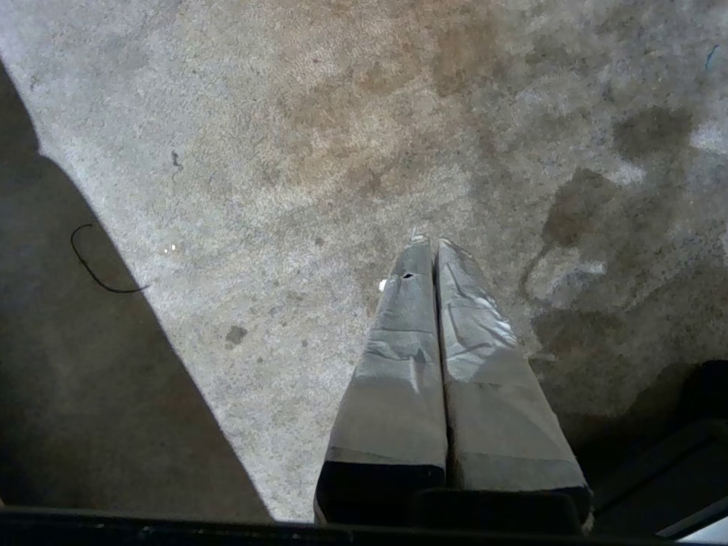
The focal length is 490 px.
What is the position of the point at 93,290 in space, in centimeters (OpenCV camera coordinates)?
(-28.9, 1.9, 53.6)

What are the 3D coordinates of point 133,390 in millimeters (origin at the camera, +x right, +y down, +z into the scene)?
(-256, 131, 552)

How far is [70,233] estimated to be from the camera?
52.8cm

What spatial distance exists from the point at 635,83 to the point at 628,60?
0.02m

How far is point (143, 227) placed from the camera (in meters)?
0.52

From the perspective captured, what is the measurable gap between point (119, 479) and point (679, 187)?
68.3 centimetres

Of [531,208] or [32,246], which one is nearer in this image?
[531,208]

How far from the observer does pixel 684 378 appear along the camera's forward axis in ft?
1.65

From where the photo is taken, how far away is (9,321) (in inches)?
21.71

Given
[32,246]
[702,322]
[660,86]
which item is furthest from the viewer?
[32,246]

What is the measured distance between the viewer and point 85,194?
519mm

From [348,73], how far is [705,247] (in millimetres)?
396

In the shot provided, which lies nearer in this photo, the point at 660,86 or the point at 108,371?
the point at 660,86

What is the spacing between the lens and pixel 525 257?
494 millimetres

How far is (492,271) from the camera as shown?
50.0 centimetres

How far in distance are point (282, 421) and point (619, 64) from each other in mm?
499

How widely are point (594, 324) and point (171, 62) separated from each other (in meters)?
0.50

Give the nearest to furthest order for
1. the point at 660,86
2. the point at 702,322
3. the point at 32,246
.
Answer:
1. the point at 660,86
2. the point at 702,322
3. the point at 32,246

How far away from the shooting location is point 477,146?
0.48 m

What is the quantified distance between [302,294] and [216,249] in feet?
0.33

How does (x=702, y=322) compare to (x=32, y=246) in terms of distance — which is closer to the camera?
(x=702, y=322)

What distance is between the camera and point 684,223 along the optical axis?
0.48 m

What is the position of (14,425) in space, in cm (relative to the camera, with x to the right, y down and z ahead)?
(-40.0, 17.5, 57.2)
